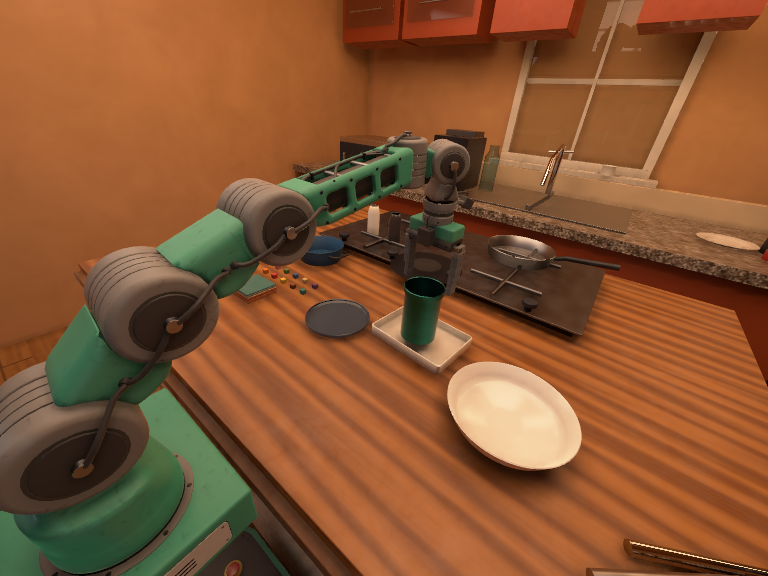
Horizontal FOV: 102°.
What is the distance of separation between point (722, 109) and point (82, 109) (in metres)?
3.943

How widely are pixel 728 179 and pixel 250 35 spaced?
11.646 feet

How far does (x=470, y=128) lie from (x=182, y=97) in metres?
2.379

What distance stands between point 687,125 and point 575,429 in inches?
105.07

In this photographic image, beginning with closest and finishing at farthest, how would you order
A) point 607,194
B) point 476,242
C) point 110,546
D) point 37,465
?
point 37,465, point 110,546, point 476,242, point 607,194

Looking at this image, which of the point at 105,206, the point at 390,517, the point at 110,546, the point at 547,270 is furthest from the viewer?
the point at 105,206

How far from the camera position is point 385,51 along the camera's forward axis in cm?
321.4

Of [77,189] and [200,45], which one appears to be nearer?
[77,189]

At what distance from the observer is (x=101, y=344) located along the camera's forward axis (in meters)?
0.295

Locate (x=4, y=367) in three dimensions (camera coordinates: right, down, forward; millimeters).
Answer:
(-2190, 459, 1800)

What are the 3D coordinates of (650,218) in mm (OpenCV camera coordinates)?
(1803, -470, 2109)

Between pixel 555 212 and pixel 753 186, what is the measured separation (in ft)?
4.255

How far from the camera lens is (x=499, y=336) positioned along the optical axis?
87.0 centimetres

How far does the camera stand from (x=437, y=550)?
0.434m

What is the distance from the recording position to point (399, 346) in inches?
30.55

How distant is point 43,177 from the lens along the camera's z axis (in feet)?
5.947

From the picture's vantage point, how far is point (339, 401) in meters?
0.642

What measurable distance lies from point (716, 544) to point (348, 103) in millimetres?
3831

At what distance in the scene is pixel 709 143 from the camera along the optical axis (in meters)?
2.076

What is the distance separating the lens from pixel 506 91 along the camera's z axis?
8.799 ft

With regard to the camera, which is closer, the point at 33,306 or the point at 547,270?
the point at 547,270

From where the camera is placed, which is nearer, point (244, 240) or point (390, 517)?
point (244, 240)

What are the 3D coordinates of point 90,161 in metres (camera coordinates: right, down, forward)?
(-1.829, -0.788, 1.943)
